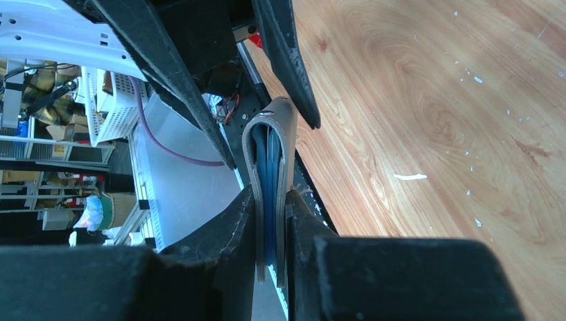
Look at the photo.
closer one (the surface at column 535, row 118, the surface at column 249, row 19)	The surface at column 249, row 19
closer one (the surface at column 232, row 217, the surface at column 547, row 274)	The surface at column 232, row 217
closer one (the surface at column 525, row 76, the surface at column 252, row 58)	The surface at column 525, row 76
